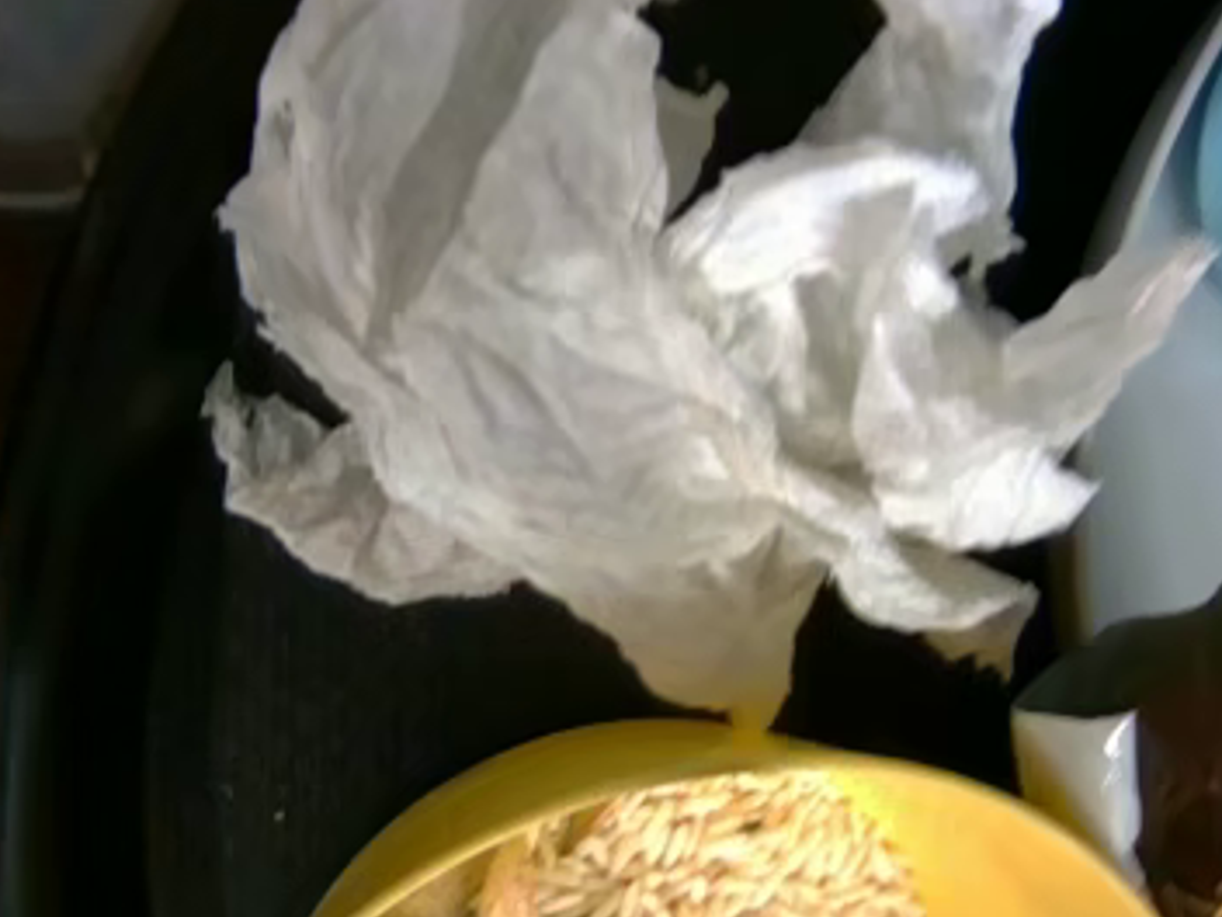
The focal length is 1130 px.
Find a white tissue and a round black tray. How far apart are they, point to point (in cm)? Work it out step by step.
White tissue: pixel (709, 411), depth ≈ 10.1 cm
Round black tray: pixel (213, 713), depth ≈ 14.6 cm
Difference in the image plane ≈ 6.6 cm
Depth difference = 14.6 - 10.1 = 4.5 cm
Distance = √(difference in the image plane² + depth difference²) = √(6.6² + 4.5²) = 8.0 cm
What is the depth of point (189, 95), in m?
0.11
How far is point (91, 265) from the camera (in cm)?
11.4
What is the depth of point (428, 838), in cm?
12.2
